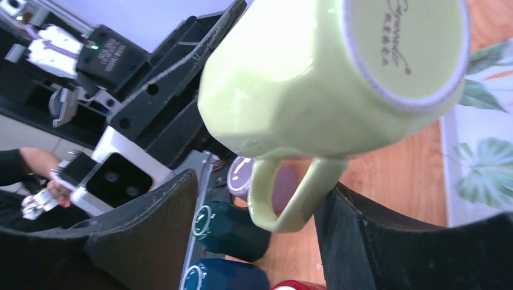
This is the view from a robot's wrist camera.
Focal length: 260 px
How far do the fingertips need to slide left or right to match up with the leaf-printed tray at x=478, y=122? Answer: right 24.6 cm
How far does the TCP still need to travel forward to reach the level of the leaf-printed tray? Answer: 11.3 cm
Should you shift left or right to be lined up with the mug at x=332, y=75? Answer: right
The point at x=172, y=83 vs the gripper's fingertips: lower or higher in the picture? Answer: higher
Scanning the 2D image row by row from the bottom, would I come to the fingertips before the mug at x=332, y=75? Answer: yes
